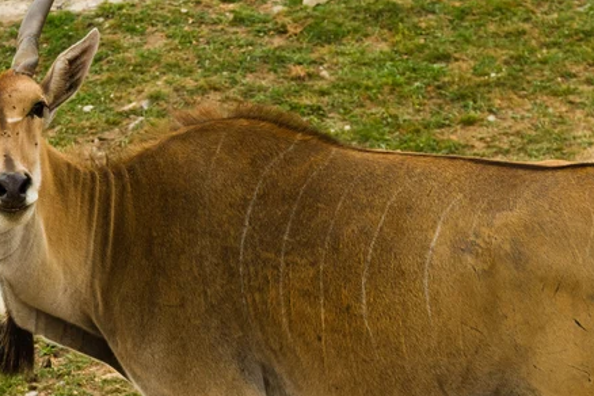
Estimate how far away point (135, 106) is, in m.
20.047
